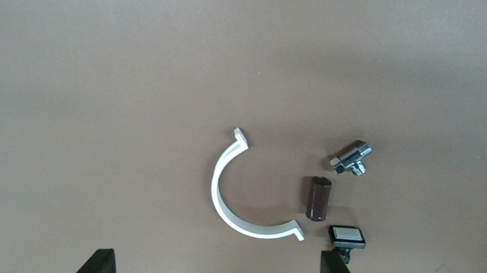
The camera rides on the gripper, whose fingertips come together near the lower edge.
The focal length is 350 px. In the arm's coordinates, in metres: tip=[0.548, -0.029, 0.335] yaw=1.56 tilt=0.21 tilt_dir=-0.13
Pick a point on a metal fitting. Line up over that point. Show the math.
Metal fitting: pixel (349, 159)
Where the gripper would land: (237, 112)
Gap right in the picture: about 0.157 m
Gap up in the picture: about -0.068 m
Picture right, in the arm's axes = (cos(yaw), sin(yaw)) = (cos(1.56), sin(1.56)) = (0.011, 1.000)
Picture up, in the arm's axes = (-sin(yaw), cos(yaw)) = (-1.000, 0.011)
Move = gap right * picture right + gap up * picture up = 0.157 * (0.011, 1.000) + (-0.068) * (-1.000, 0.011) = (0.070, 0.156) m
Goal = tip + move = (0.548, -0.029) + (0.070, 0.156) = (0.618, 0.127) m
Length of the move = sqrt(0.070^2 + 0.156^2) = 0.171 m
Lined up before moving (within 0.02 m)? 0.171 >= 0.02, so no
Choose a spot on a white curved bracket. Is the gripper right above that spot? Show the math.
White curved bracket: pixel (289, 228)
Where the gripper would land: (237, 112)
Gap right in the picture: about 0.076 m
Gap up in the picture: about -0.184 m
Picture right, in the arm's axes = (cos(yaw), sin(yaw)) = (cos(1.56), sin(1.56)) = (0.011, 1.000)
Picture up, in the arm's axes = (-sin(yaw), cos(yaw)) = (-1.000, 0.011)
Move = gap right * picture right + gap up * picture up = 0.076 * (0.011, 1.000) + (-0.184) * (-1.000, 0.011) = (0.185, 0.074) m
Goal = tip + move = (0.548, -0.029) + (0.185, 0.074) = (0.733, 0.045) m
Length of the move = sqrt(0.185^2 + 0.074^2) = 0.199 m
Lined up (within 0.02 m)? 0.199 >= 0.02, so no
